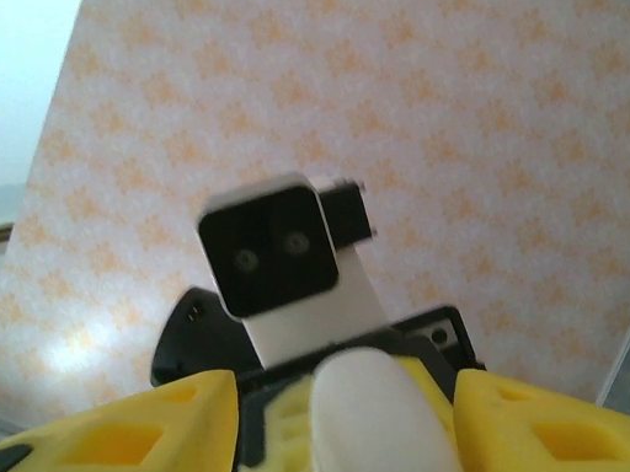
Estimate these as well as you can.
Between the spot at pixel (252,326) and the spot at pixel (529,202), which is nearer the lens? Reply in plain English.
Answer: The spot at pixel (252,326), it seems.
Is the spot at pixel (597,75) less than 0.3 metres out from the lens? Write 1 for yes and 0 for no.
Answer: 0
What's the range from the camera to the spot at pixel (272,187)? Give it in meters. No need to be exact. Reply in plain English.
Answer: The spot at pixel (272,187) sits about 0.16 metres away.
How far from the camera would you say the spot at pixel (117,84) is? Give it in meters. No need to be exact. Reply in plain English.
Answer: It's about 0.75 metres away.
